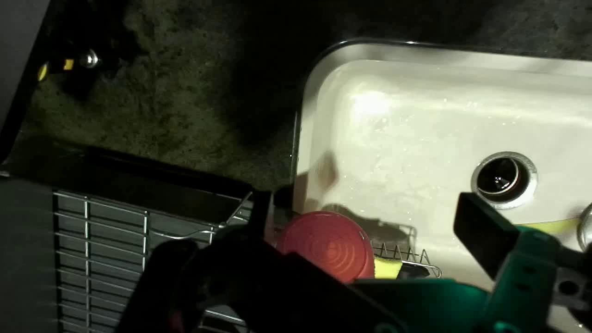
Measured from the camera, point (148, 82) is 44.8cm away.
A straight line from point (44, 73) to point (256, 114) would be 22.1cm long.
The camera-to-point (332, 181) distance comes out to 67.0cm.
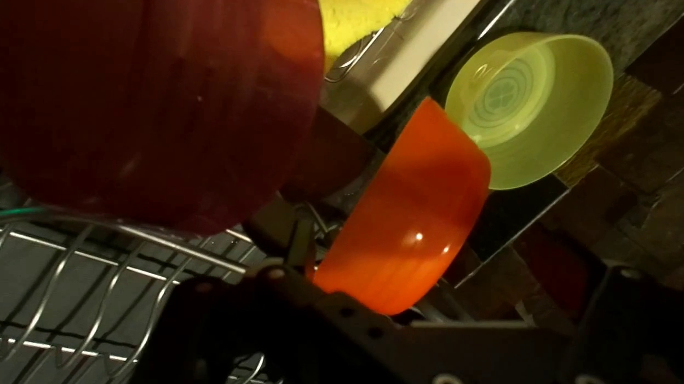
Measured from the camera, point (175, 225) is 12.1cm away.
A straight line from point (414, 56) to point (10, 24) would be 26.7cm long.
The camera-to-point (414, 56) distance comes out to 31.4cm.
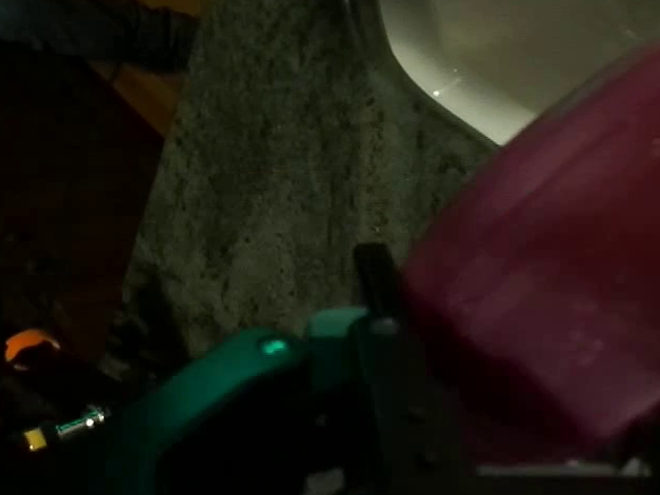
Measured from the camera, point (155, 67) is 157.9cm away.
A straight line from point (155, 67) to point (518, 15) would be 128.0cm long.
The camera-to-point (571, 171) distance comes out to 11.2cm.
